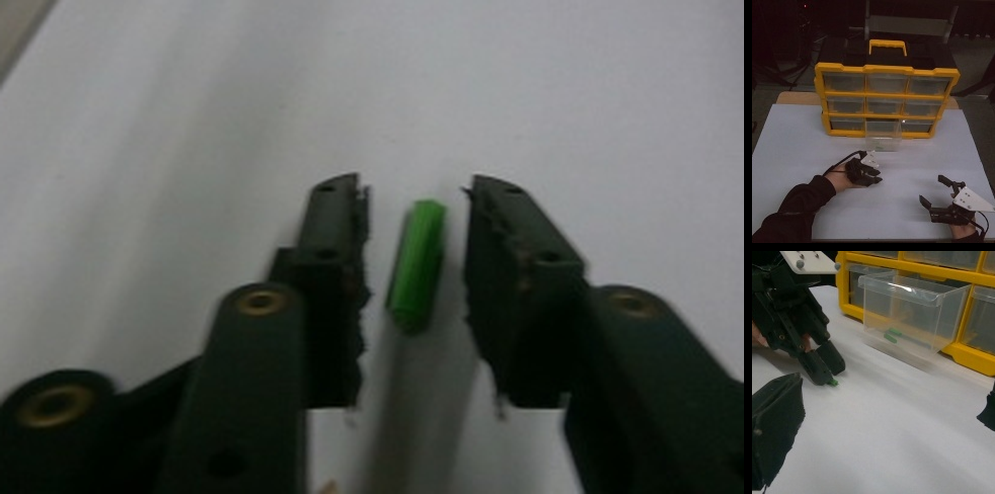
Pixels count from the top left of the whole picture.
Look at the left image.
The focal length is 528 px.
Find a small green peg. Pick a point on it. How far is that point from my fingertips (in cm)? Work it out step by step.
Where the fingertips would meet: pixel (411, 238), depth ~ 11.4 cm
Small green peg: pixel (415, 264), depth ~ 10.7 cm
Forward = object depth - fingertip depth = 10.7 - 11.4 = -0.7 cm
Right of the fingertips ~ 0.0 cm
Down from the fingertips ~ 0.5 cm
Distance = sqrt(forward**2 + right**2 + down**2) = sqrt((-0.7)**2 + 0.0**2 + 0.5**2) = 0.9 cm
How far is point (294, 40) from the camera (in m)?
0.133
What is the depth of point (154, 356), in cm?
10.2
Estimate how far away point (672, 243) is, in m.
0.115
